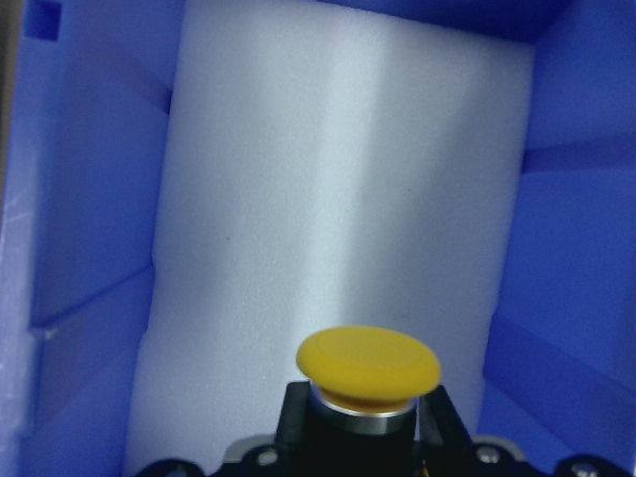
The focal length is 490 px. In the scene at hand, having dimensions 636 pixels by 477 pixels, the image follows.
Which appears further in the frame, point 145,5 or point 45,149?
point 145,5

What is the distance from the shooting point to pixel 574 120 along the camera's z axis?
210 mm

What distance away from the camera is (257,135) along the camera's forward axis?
0.787 feet

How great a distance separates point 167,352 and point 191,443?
47mm

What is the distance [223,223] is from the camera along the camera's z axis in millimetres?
242

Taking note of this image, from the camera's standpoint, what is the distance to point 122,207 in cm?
19.0

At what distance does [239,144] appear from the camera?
9.43 inches

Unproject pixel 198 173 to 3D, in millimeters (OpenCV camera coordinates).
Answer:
(-57, -31, 239)

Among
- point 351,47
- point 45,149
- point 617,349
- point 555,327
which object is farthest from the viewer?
point 351,47

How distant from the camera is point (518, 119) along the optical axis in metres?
0.247

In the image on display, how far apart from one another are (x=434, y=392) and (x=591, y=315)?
0.080m

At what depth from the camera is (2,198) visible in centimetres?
12.7

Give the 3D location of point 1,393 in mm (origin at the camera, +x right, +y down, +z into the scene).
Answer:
(-83, 40, 131)

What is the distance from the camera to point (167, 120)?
23.3cm

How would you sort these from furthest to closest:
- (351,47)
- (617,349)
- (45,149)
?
(351,47) > (617,349) > (45,149)

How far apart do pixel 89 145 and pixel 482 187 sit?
18.1 centimetres

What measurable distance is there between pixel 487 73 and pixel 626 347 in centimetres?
14.5

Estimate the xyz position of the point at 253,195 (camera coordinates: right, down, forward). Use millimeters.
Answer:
(-31, -21, 242)

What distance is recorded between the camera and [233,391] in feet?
0.813

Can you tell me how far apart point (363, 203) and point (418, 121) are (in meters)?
0.049

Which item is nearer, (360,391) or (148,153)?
(360,391)

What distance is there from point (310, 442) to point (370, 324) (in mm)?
119

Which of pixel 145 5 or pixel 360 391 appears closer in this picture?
pixel 360 391
